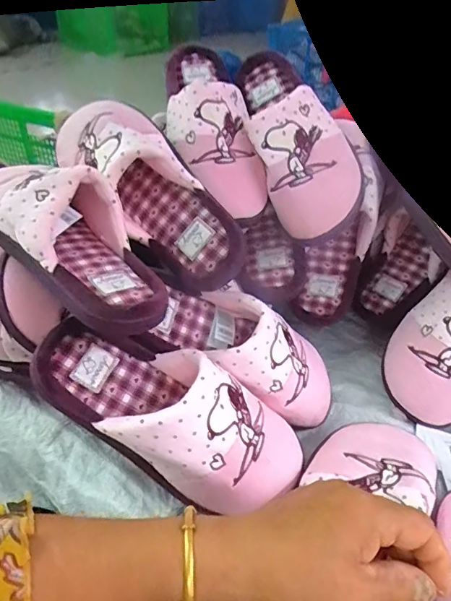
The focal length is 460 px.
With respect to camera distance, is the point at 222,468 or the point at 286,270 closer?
the point at 222,468

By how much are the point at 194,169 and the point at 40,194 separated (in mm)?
159

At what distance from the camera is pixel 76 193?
37.8 cm

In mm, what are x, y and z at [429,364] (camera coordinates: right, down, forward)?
(205, 64, 460)

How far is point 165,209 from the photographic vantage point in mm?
445

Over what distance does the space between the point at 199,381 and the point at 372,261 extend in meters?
0.349

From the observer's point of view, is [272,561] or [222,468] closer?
[272,561]

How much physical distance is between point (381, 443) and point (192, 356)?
0.184m

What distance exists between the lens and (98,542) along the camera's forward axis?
0.865 feet

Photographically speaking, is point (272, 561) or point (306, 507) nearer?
point (272, 561)

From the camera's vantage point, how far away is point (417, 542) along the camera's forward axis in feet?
0.870

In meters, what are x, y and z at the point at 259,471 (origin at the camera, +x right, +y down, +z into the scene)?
(0.028, 0.138, 0.371)

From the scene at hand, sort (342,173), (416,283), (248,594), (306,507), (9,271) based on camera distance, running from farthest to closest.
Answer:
(416,283) → (342,173) → (9,271) → (306,507) → (248,594)

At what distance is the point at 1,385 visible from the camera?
48.7cm

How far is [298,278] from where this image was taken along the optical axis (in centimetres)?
49.0

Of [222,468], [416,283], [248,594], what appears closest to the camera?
[248,594]

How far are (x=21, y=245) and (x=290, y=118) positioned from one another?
0.938 feet

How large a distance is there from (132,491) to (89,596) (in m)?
0.162

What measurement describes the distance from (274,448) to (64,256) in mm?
235

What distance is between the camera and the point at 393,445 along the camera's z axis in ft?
1.297

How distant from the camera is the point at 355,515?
254mm

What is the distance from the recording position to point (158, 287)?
36.2cm

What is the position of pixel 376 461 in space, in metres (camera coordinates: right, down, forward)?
(0.128, 0.137, 0.388)
